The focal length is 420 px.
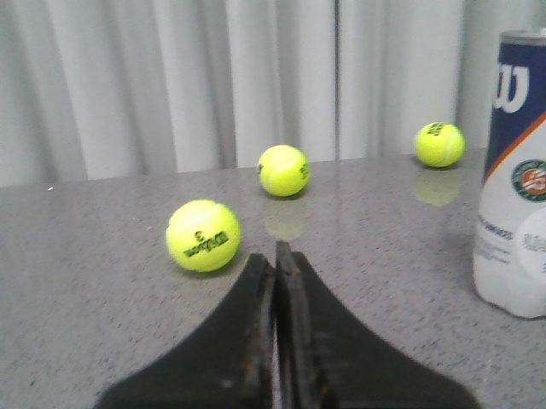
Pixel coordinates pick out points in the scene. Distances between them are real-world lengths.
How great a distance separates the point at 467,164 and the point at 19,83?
669 millimetres

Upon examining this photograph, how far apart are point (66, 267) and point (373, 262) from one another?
316 millimetres

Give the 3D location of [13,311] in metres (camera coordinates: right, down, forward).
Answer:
(-0.234, 0.113, 0.378)

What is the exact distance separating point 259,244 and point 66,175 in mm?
396

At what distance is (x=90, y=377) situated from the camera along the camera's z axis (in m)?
0.30

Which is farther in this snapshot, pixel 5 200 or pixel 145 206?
pixel 5 200

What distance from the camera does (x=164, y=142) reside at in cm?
66.3

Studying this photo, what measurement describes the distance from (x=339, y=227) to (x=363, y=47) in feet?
0.98

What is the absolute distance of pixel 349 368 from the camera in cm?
6.4

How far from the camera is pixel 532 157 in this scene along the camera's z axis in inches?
10.67

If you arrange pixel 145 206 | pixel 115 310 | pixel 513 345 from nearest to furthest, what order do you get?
1. pixel 513 345
2. pixel 115 310
3. pixel 145 206

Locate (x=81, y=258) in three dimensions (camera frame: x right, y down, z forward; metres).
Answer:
(-0.209, 0.079, 0.457)

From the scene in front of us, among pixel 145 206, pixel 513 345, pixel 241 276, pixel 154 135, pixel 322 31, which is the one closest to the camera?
pixel 241 276

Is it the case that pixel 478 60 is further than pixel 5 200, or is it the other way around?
pixel 478 60

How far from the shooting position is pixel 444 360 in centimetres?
29.2

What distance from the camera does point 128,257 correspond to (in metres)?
0.45

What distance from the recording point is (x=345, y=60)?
628mm

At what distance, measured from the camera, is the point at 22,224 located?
54.6 centimetres

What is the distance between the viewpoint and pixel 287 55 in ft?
2.06

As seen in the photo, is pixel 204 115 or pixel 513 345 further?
pixel 204 115

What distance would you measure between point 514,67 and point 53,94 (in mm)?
596

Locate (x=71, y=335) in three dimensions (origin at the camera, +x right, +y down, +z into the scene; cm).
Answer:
(-16.5, 12.2, 34.5)

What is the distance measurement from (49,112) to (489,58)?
0.70 meters
